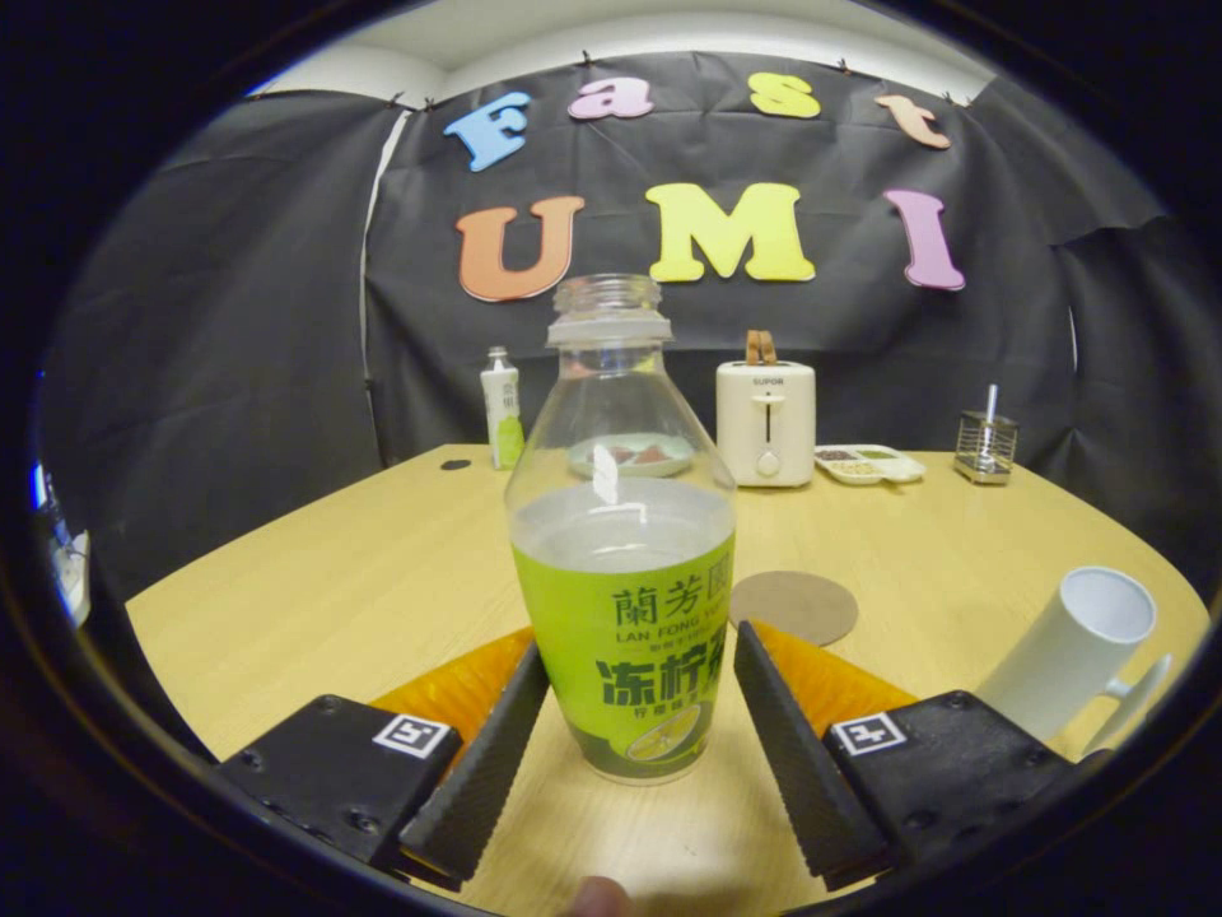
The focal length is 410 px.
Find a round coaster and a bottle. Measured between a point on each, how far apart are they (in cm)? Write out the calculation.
Round coaster: pixel (803, 603), depth ≈ 24.8 cm
Bottle: pixel (621, 479), depth ≈ 9.0 cm
Offset across the image ≈ 15.0 cm
Depth offset = 24.8 − 9.0 = 15.8 cm
Total distance = √(offset across the image² + depth offset²) = √(15.0² + 15.8²) = 21.8 cm
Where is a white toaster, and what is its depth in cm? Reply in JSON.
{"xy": [764, 392], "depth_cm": 45.0}
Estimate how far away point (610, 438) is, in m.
0.092
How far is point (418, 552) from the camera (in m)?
0.332
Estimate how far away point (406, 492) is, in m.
0.520
